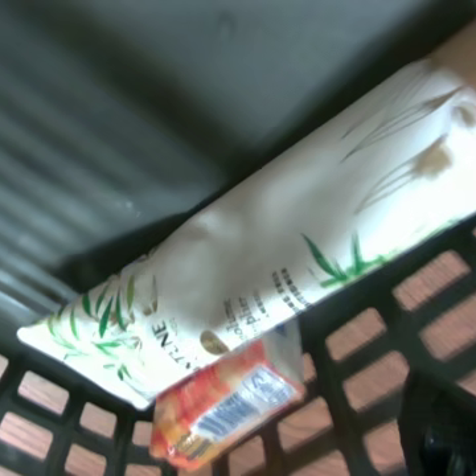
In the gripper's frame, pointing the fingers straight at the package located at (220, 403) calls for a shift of 0.6 inches right and 2.3 inches down.
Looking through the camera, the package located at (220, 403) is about 6.6 inches away.
